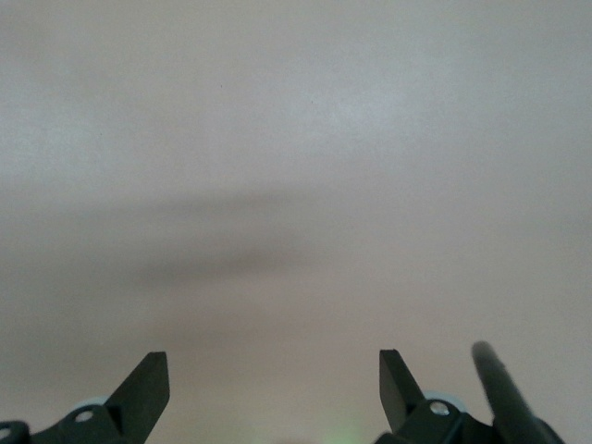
Question: The surface at 242,331 and the surface at 454,203: distance? Tell me briefly.
Answer: About 417 mm.

Question: Estimate the camera's range to the surface at 220,220. Answer in a sentence.
Answer: That's 586 mm.

Question: What depth would a depth sensor at the camera report for the surface at 251,313? Tell me briefly.
Answer: Somewhere near 618 mm.

